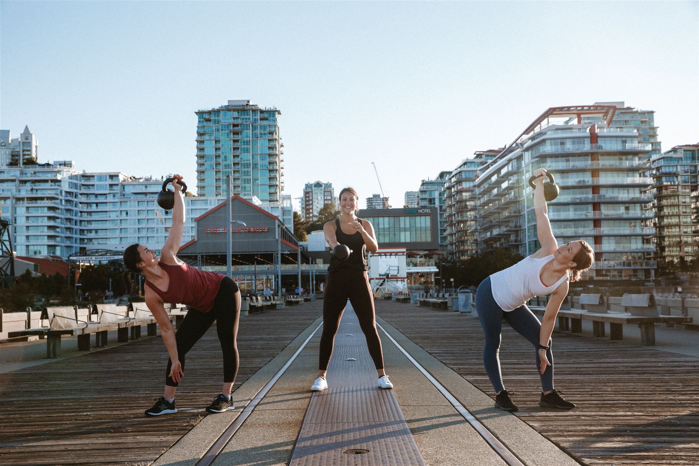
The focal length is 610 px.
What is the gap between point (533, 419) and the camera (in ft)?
14.8

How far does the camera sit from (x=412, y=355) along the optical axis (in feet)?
29.7

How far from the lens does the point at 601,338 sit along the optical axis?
11.5 m

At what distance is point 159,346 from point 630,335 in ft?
30.2

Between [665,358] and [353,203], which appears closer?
[353,203]

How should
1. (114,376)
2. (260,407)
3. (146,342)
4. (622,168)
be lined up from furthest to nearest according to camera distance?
(622,168) > (146,342) > (114,376) > (260,407)

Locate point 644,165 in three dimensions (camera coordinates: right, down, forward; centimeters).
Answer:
(3601, -825, 7488)

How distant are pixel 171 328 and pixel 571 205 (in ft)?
247

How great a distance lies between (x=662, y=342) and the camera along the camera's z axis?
420 inches

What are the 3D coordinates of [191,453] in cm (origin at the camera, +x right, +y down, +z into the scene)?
(-95, 133, 370)

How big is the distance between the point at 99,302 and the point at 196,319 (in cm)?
3915

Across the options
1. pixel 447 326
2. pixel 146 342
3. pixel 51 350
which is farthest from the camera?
pixel 447 326

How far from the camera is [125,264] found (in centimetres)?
427

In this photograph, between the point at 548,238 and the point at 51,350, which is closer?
the point at 548,238

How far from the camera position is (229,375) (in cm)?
494

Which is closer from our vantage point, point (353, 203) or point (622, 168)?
point (353, 203)

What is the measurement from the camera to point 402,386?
19.8 feet

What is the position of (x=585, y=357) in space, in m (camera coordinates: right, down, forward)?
(3.23, 1.71, 8.40)

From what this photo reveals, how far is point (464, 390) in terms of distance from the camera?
5.82 meters

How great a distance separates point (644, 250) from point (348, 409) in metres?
76.7

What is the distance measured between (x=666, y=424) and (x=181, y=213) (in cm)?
380

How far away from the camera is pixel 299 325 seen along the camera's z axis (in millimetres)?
17438

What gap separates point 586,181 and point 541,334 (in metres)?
75.0
